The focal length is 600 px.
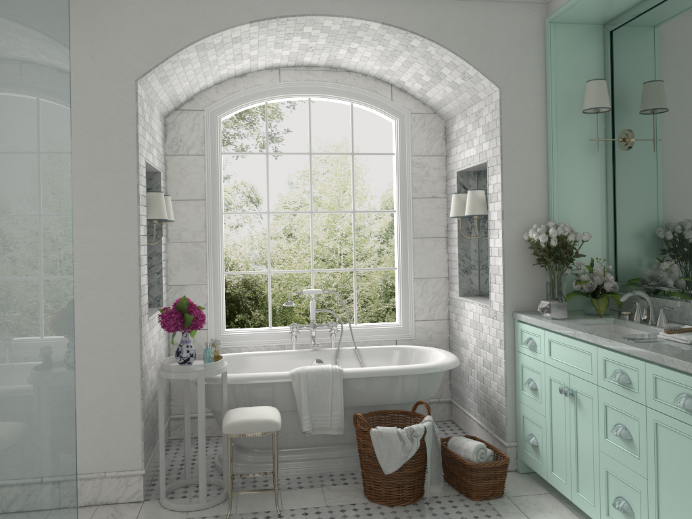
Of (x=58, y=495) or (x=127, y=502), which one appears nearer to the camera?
(x=58, y=495)

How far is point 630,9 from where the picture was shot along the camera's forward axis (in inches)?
159

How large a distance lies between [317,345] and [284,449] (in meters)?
0.85

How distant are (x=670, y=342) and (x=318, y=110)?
8183 millimetres

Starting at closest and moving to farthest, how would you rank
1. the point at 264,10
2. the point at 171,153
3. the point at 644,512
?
the point at 644,512, the point at 264,10, the point at 171,153

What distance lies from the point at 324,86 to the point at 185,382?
2769 mm

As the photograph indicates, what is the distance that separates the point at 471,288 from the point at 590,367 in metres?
1.92

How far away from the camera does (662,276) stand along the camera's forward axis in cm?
379

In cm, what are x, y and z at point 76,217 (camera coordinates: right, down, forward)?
(-174, -11, 385)

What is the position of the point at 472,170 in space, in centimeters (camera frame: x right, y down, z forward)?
(109, -55, 514)

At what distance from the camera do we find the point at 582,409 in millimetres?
3422

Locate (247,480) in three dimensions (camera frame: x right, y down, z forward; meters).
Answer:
(-0.69, 1.73, 4.21)

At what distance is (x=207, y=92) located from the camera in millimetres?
5164

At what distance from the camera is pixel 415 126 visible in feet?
17.9

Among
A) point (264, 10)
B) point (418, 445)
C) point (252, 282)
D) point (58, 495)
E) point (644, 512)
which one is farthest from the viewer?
point (252, 282)

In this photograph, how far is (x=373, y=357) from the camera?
5068 mm

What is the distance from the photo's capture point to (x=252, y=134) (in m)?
10.3

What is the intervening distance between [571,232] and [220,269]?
2.85 metres

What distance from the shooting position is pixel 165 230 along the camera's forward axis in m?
5.06

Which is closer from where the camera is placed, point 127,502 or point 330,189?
point 127,502

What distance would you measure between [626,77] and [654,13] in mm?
446

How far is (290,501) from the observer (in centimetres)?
387

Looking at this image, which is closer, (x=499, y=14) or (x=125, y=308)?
(x=125, y=308)
